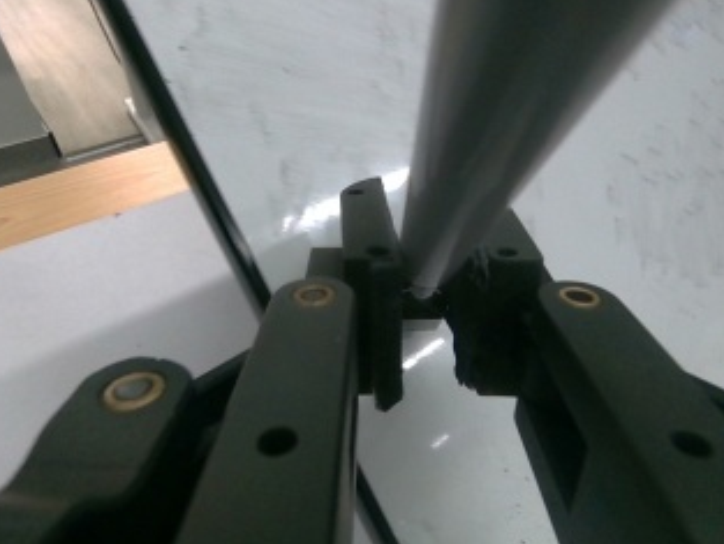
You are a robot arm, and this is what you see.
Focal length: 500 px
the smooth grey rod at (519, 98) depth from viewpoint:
1.8 in.
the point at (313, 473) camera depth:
2.0 in.
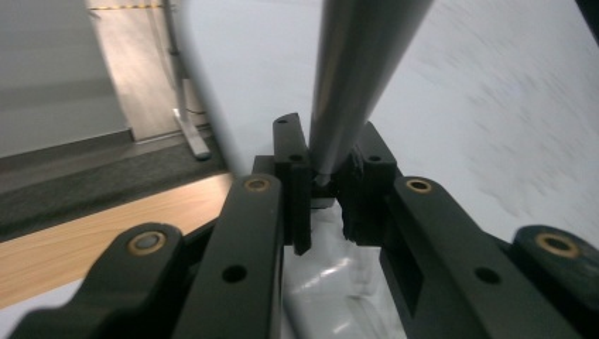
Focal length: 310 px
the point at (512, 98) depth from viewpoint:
8.3 in.
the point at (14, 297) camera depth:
10.1 in.
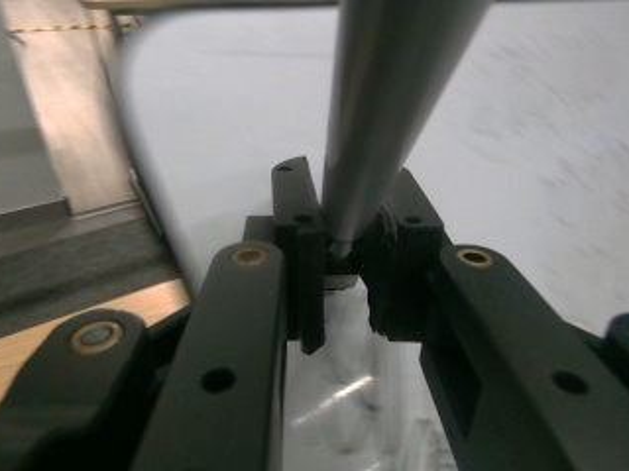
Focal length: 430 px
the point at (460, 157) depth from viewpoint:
6.5 in.
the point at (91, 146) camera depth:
73.7 in.
